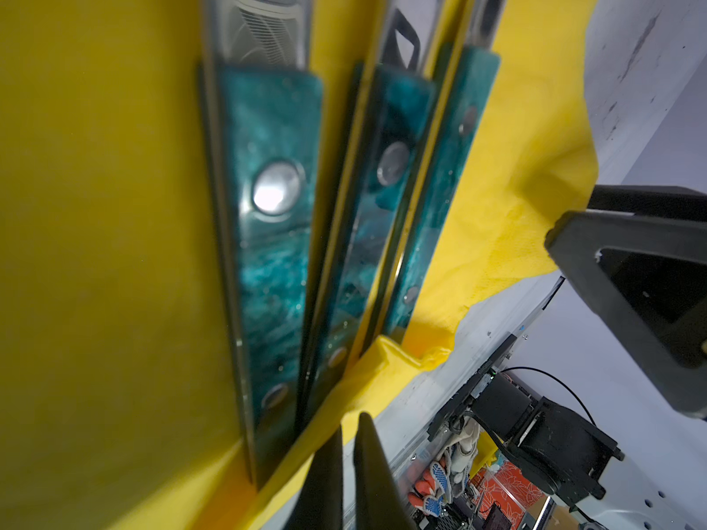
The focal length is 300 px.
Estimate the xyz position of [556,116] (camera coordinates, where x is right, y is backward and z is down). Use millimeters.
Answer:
(68, -99, -47)

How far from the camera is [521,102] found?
8.5cm

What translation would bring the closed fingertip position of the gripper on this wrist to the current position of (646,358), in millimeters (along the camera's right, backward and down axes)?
(116, -23, -15)

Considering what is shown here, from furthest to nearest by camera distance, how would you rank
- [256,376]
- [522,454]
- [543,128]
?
[522,454] > [543,128] > [256,376]

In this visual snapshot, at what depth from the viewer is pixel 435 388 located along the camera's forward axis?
0.259m

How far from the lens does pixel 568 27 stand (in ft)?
0.261

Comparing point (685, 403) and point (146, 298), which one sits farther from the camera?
point (685, 403)

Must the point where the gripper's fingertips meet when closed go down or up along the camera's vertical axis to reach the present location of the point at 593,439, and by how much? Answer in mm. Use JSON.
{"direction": "down", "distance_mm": 142}

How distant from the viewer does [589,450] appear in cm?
34.6

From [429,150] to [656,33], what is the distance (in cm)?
19.1

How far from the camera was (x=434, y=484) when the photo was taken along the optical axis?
648 millimetres

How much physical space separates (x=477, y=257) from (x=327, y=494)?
0.323ft

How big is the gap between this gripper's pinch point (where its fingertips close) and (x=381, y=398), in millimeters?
17

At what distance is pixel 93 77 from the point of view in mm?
29

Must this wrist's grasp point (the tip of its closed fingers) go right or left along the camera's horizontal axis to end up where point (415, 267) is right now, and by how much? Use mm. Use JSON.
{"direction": "right", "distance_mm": 19}

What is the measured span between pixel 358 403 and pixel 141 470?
0.172ft

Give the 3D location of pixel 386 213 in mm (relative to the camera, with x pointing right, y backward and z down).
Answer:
(6, -55, -9)

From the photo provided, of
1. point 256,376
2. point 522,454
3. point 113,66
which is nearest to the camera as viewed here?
point 113,66

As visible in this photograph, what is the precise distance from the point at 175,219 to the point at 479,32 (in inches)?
2.47

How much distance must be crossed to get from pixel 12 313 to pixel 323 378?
2.27 inches

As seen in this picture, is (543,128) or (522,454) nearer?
(543,128)

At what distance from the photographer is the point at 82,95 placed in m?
0.029

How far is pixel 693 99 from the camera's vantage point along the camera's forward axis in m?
0.382

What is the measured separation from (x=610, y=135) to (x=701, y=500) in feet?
2.190

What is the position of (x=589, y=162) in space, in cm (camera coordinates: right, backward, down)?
(9.3, -11.7, -3.8)

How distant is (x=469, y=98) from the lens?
0.061 m

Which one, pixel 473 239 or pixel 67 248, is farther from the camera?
pixel 473 239
